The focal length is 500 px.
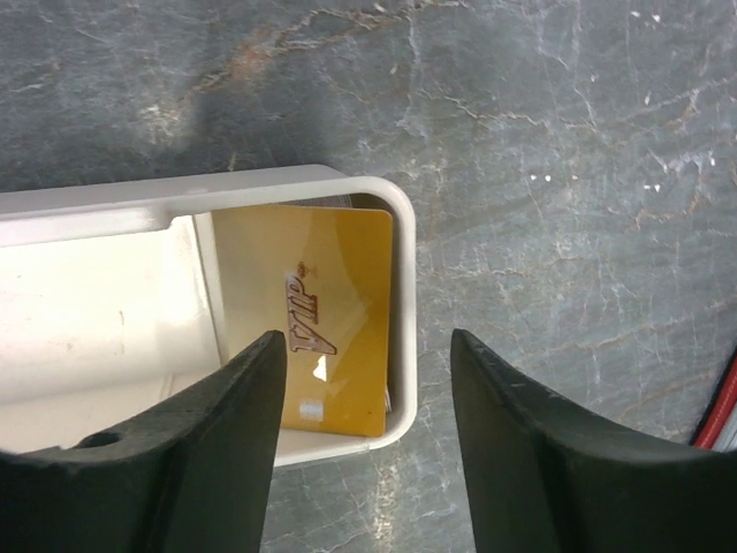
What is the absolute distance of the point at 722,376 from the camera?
0.983 feet

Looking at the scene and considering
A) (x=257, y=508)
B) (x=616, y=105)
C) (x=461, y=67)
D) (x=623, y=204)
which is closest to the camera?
(x=257, y=508)

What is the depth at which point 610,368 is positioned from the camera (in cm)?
27.5

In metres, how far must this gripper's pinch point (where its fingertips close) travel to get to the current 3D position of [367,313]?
0.012

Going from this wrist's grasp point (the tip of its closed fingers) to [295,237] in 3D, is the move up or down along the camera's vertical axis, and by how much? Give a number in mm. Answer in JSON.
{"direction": "up", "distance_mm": 31}

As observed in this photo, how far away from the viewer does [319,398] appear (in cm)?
17.1

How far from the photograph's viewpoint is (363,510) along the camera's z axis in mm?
274

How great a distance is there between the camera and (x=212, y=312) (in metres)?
0.208

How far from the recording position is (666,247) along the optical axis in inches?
9.94

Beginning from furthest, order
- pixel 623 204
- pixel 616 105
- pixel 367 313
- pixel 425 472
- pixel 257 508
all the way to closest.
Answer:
pixel 425 472 > pixel 623 204 > pixel 616 105 > pixel 367 313 > pixel 257 508

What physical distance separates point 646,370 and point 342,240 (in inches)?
8.77

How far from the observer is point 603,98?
214mm

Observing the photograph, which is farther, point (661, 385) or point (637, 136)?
point (661, 385)

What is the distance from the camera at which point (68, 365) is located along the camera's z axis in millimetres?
200

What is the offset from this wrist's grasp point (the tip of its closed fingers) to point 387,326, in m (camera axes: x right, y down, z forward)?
(0.007, -0.003, 0.012)

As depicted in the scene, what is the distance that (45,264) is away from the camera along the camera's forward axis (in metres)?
0.185

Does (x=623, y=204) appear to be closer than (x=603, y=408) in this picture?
Yes

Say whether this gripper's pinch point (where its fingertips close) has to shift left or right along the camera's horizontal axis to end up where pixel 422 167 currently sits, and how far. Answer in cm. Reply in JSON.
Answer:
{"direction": "right", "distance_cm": 2.3}

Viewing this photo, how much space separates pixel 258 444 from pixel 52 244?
0.126 meters

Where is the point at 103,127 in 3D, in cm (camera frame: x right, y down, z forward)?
(-9.4, -5.3, 17.5)

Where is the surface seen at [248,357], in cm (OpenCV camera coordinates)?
(-2.8, 1.9, 11.8)

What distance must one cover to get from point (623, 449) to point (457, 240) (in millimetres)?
165

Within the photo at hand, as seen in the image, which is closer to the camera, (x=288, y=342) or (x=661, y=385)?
(x=288, y=342)

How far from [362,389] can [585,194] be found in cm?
14.2

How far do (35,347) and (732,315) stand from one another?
35.1 cm

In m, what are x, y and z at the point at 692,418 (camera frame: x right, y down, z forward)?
(0.204, 0.089, 0.308)

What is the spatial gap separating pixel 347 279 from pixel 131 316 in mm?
99
